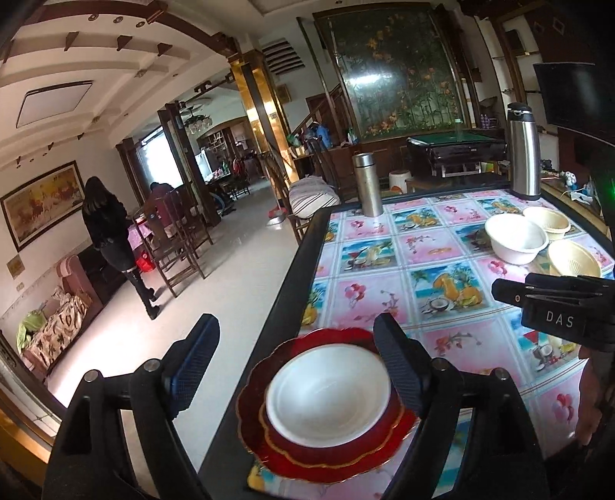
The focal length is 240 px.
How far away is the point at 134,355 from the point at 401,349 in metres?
2.197

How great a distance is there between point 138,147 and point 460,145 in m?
5.544

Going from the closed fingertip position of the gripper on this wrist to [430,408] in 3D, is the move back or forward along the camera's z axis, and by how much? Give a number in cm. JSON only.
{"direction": "back", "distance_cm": 7.9}

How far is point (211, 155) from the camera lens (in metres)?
5.397

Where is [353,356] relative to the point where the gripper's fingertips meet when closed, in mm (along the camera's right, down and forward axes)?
(67, 84, 116)

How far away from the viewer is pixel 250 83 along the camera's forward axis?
8.930ft

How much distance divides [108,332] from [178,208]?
1.800m

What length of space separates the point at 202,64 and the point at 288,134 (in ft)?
6.302

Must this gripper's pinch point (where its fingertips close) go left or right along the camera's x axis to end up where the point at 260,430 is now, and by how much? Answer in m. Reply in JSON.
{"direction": "left", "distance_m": 0.037}

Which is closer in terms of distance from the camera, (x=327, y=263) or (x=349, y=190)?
(x=327, y=263)

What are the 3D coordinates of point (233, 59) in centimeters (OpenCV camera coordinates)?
(-79.8, -250.9, 224.4)

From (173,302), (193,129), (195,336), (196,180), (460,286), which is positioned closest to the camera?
(195,336)

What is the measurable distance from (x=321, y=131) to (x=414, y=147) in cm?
139.7

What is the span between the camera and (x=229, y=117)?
517.8 centimetres

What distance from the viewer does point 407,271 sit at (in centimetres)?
41.6

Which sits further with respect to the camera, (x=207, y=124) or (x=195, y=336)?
(x=207, y=124)

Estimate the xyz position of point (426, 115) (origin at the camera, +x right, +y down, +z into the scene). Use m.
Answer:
(1.897, -1.974, 2.612)

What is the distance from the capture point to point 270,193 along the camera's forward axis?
500.8 cm

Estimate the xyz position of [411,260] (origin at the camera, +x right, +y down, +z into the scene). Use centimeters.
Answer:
(23.4, 1.7, 43.6)

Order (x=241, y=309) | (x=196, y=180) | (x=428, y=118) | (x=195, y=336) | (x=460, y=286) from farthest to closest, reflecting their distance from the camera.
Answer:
(x=196, y=180)
(x=428, y=118)
(x=241, y=309)
(x=460, y=286)
(x=195, y=336)

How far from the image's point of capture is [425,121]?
2.659 m

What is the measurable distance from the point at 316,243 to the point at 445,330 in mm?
412

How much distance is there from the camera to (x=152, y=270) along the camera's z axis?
3182 mm

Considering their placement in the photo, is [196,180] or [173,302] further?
[196,180]

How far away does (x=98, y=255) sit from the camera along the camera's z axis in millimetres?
2875

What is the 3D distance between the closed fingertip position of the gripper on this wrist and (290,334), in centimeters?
26.4

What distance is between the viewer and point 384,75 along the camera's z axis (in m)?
2.477
